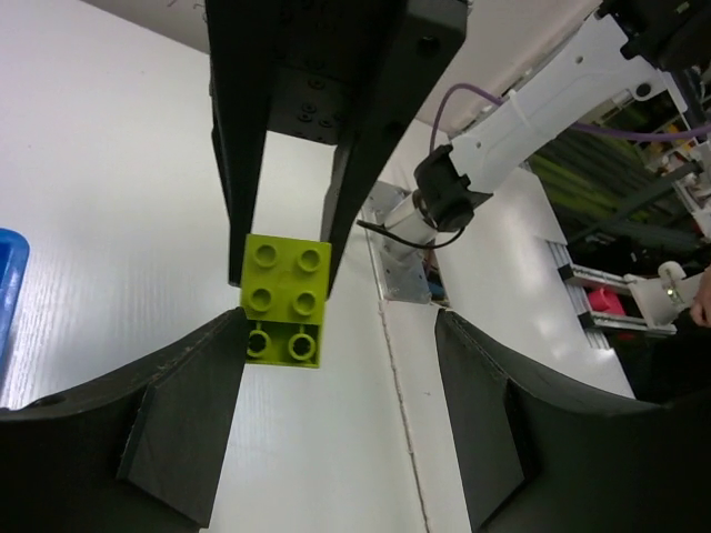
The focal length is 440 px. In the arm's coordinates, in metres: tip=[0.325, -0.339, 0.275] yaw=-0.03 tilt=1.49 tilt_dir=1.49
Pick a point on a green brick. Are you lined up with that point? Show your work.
Green brick: pixel (284, 271)
Spot straight below the gripper: (315, 340)
Offset right in the image ≈ -0.017 m
Offset up in the image ≈ 0.022 m
Image right, in the arm's axes = (cos(yaw), sin(yaw)) = (cos(-0.03), sin(-0.03)) = (1.000, -0.030)
Image up, in the arm's axes = (-sin(yaw), cos(yaw)) = (0.030, 1.000)
Move = offset right * image right + offset up * image up = -0.017 * (1.000, -0.030) + 0.022 * (0.030, 1.000) = (-0.016, 0.023) m
Goal = tip + move = (0.325, -0.339) + (-0.016, 0.023) = (0.309, -0.316) m
Length of the move = sqrt((-0.016)^2 + 0.023^2) = 0.028 m
Lined up (within 0.02 m)? 0.028 >= 0.02, so no
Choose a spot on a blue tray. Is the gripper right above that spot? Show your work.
Blue tray: pixel (13, 244)
Spot straight below the gripper: (315, 340)
Offset right in the image ≈ -0.135 m
Offset up in the image ≈ 0.096 m
Image right, in the arm's axes = (cos(yaw), sin(yaw)) = (cos(-0.03), sin(-0.03)) = (1.000, -0.030)
Image up, in the arm's axes = (-sin(yaw), cos(yaw)) = (0.030, 1.000)
Move = offset right * image right + offset up * image up = -0.135 * (1.000, -0.030) + 0.096 * (0.030, 1.000) = (-0.132, 0.100) m
Goal = tip + move = (0.325, -0.339) + (-0.132, 0.100) = (0.193, -0.239) m
Length of the move = sqrt((-0.132)^2 + 0.100^2) = 0.166 m
Lined up (within 0.02 m)? 0.166 >= 0.02, so no
